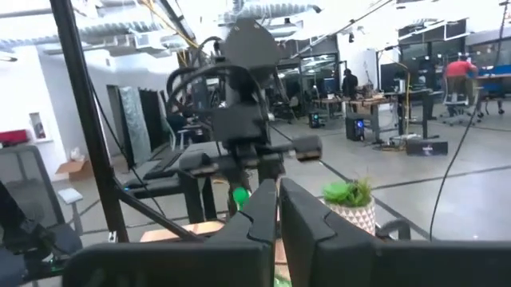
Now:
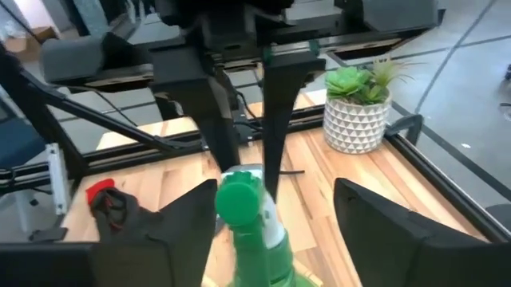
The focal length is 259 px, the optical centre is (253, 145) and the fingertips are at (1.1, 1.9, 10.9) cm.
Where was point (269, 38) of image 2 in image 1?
[261, 153]
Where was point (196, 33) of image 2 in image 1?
[234, 152]
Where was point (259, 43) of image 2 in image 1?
[257, 154]
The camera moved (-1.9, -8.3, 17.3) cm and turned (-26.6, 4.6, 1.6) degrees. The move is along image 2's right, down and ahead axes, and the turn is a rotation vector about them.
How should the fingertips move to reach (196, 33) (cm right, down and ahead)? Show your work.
In image 1: (234, 152)
Lens distortion: small, but the point shifts too little to triangulate reliably
Estimated depth ≈ 12.2 cm
Right of the camera = (x − centre x) × depth ÷ focal length = (196 − 253) × 12.2 ÷ 259 = -2.7 cm
Down from the camera = (y − centre y) × depth ÷ focal length = (33 − 145) × 12.2 ÷ 259 = -5.3 cm
From the fingertips = (right, down, depth) − fingertips = (-2.7, -5.3, 12.2) − (1.1, 1.9, 10.9) = (-3.8, -7.2, 1.3) cm
Between the fingers? no
